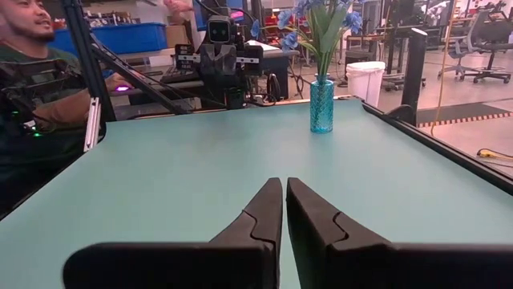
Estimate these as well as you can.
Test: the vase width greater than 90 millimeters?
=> No.
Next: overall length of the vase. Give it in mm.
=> It comes to about 119 millimeters.
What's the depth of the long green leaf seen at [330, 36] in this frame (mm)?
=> I'd say 497 millimeters.
